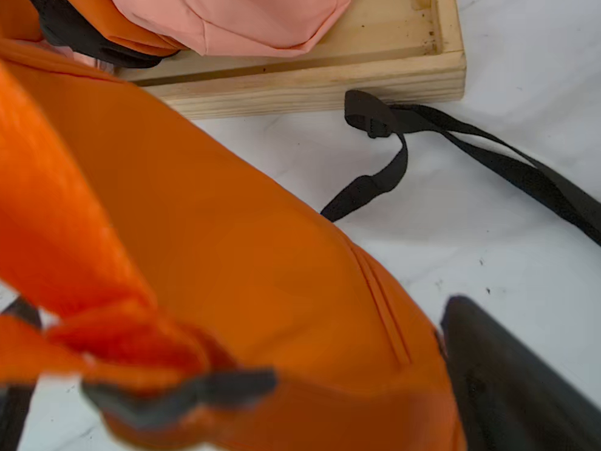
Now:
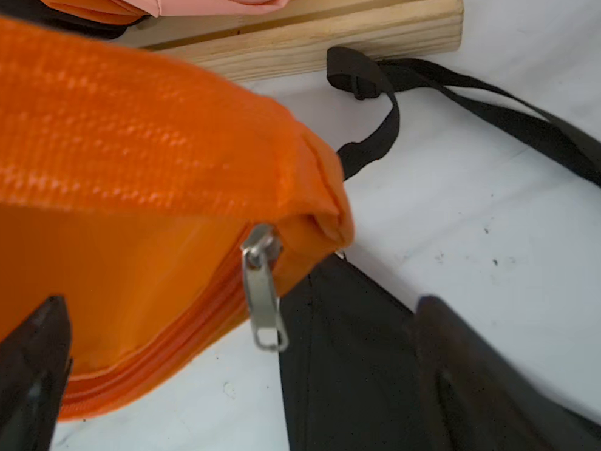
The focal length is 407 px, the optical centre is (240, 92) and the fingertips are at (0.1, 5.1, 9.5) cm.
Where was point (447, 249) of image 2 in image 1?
[446, 276]
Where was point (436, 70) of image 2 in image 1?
[441, 117]
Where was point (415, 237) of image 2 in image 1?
[417, 264]
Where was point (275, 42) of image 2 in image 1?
[299, 82]
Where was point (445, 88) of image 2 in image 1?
[449, 133]
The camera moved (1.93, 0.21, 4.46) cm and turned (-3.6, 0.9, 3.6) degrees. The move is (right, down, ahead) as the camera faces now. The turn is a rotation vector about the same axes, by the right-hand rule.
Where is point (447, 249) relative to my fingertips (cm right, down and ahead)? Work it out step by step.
Same point in image 1: (446, 276)
Lens distortion: small, but non-square pixels can throw off triangulation
Estimated depth ≈ 27.3 cm
Right of the camera ≈ 14.0 cm
Down from the camera ≈ 9.9 cm
Offset = (right, down, depth) − fingertips = (14.0, 9.9, 27.3) − (0.1, 5.1, 9.5) = (13.9, 4.8, 17.8) cm
Between the fingers? no
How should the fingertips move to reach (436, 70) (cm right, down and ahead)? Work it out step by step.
Same point in image 1: (441, 117)
Lens distortion: small
With the camera's turn undone = (441, 117) rotated by (3.6, -0.9, -3.6) degrees = (433, 79)
Parallax in y = 79 − 70 = 9 px, too small to triangulate
Estimated depth ≈ 30.8 cm
Right of the camera ≈ 14.9 cm
Down from the camera ≈ -1.5 cm
Offset = (right, down, depth) − fingertips = (14.9, -1.5, 30.8) − (0.1, 5.1, 9.5) = (14.8, -6.6, 21.3) cm
Between the fingers? no
